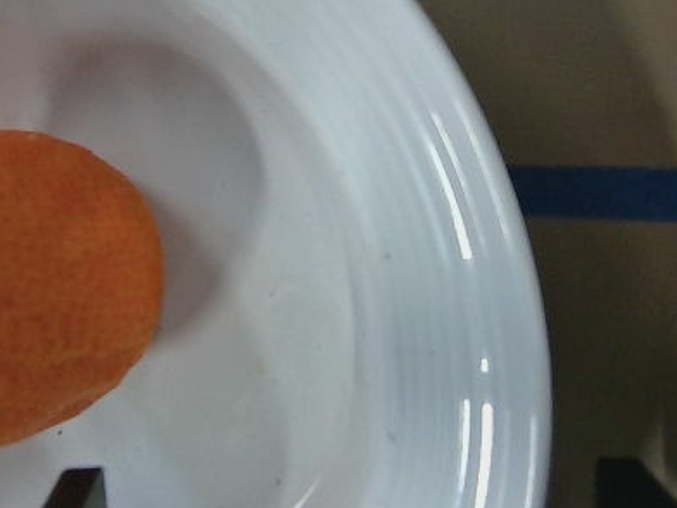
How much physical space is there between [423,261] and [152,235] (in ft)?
0.25

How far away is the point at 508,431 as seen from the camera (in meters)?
0.14

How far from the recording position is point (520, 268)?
0.13 metres

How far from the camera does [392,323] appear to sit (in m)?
0.15

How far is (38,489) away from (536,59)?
18.1 cm

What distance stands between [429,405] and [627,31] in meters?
0.08

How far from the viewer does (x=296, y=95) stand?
0.487 feet

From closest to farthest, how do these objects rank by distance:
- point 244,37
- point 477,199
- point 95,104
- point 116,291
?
point 477,199
point 244,37
point 116,291
point 95,104

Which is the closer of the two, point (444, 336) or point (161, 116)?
point (444, 336)

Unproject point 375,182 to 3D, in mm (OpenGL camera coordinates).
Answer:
(7, 13, -143)

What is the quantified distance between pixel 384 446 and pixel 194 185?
0.08m

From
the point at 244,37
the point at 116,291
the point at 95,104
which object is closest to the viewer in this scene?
the point at 244,37

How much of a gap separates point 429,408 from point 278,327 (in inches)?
1.97

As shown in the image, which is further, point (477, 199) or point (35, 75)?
point (35, 75)

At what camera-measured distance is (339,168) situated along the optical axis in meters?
0.15

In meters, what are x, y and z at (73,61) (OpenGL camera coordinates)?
(-0.065, 0.047, -0.191)

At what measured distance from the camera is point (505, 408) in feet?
0.45

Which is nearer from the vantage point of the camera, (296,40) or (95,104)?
(296,40)

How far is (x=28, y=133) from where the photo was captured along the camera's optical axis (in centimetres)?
18.1

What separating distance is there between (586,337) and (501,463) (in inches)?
1.30

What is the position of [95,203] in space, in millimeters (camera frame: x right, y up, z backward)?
(-53, 11, -173)

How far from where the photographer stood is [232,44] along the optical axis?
0.514ft

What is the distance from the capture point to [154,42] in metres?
0.17
